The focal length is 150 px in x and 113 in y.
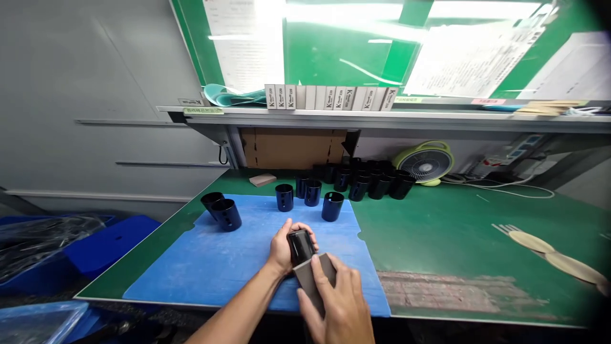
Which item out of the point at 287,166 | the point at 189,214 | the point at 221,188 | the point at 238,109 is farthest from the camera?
the point at 287,166

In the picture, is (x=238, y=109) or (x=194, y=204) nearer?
(x=238, y=109)

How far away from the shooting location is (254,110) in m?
0.404

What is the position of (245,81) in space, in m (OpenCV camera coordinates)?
(-0.199, -0.410, 0.507)

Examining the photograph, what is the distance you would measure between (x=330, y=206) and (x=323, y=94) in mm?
399

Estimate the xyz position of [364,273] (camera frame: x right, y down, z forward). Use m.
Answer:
(0.132, 0.291, 0.320)

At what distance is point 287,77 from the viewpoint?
0.490 m

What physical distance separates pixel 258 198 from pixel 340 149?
48.6cm

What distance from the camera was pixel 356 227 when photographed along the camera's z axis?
17.35 inches

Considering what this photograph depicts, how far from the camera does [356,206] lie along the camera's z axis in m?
0.535

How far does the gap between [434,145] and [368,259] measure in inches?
23.54

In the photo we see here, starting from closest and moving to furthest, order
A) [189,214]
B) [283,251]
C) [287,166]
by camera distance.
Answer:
[283,251], [189,214], [287,166]

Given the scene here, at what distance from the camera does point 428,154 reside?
1.973 feet

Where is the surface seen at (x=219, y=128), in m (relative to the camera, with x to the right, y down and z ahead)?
(-0.353, -0.246, 0.628)

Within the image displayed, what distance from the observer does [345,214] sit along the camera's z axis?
49.0 cm

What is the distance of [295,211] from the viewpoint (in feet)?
1.633

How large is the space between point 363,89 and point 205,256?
0.649 metres

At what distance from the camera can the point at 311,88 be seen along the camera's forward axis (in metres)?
0.361

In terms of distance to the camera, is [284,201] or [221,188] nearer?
[284,201]

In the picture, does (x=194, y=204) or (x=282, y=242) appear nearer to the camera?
(x=282, y=242)

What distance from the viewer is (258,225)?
440mm

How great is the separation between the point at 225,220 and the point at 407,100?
780 millimetres

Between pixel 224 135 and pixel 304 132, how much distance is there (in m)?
0.361
